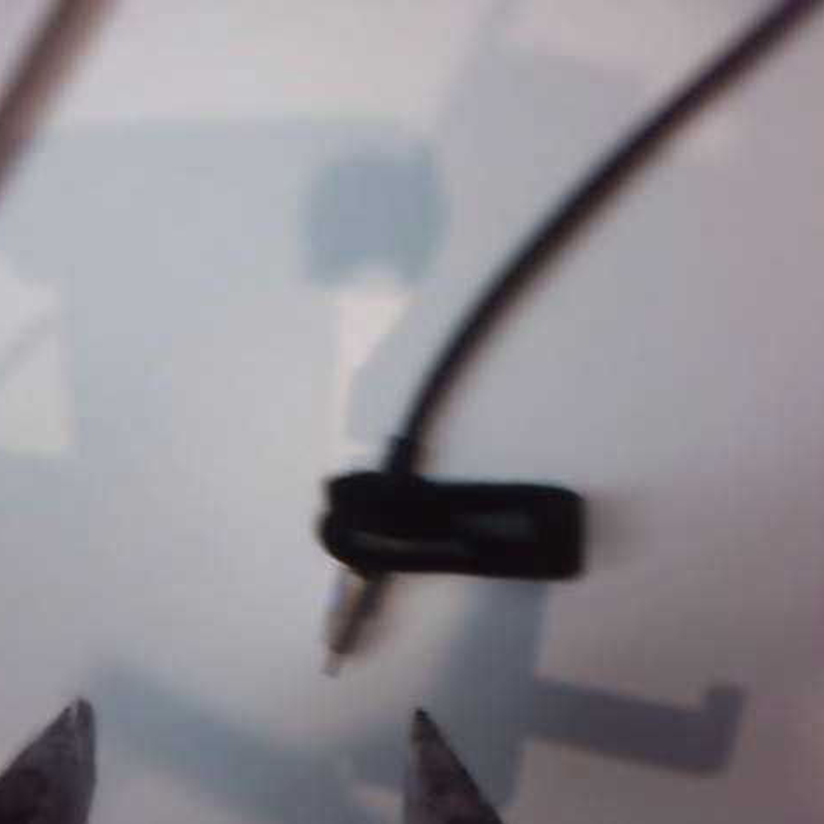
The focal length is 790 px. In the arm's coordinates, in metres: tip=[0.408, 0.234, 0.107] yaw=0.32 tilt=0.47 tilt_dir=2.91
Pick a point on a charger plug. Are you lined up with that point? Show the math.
Charger plug: pixel (348, 628)
Spot straight below the gripper: (390, 545)
Gap right in the image ≈ -0.011 m
Gap up in the image ≈ -0.024 m
Image right, in the arm's axes = (cos(yaw), sin(yaw)) = (cos(0.32), sin(0.32)) = (0.949, 0.315)
Image up, in the arm's axes = (-sin(yaw), cos(yaw)) = (-0.315, 0.949)
Move = gap right · image right + gap up · image up = -0.011 · (0.949, 0.315) + (-0.024) · (-0.315, 0.949) = (-0.003, -0.026) m
Target = tip + move = (0.408, 0.234) + (-0.003, -0.026) = (0.405, 0.208) m
Distance to move = √((-0.003)² + (-0.026)²) = 0.026 m
Lined up (within 0.02 m)? 0.026 ≥ 0.02, so no
